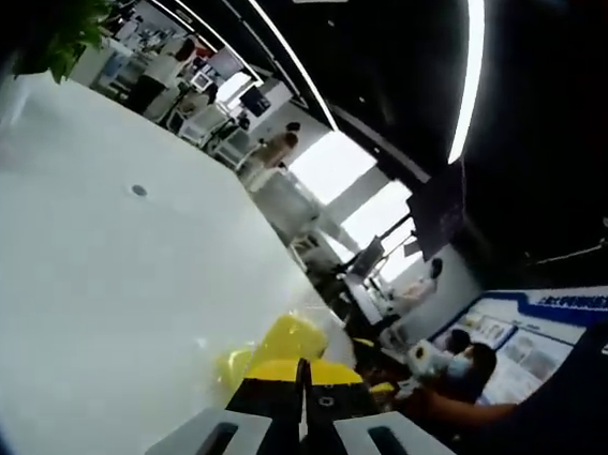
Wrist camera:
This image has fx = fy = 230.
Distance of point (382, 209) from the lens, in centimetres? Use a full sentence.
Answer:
From the lens, point (382, 209) is about 469.1 cm away.
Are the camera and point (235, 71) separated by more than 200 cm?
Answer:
yes
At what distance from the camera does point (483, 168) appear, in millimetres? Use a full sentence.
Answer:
The camera sees point (483, 168) at a depth of 2189 mm.
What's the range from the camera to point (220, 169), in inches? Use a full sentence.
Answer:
Relative to the camera, point (220, 169) sits at a depth of 41.9 in.
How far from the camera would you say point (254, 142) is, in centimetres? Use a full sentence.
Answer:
The camera is separated from point (254, 142) by 298.5 cm.
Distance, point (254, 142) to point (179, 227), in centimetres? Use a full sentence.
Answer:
A string stretched from point (254, 142) to point (179, 227) would measure 281.7 cm.
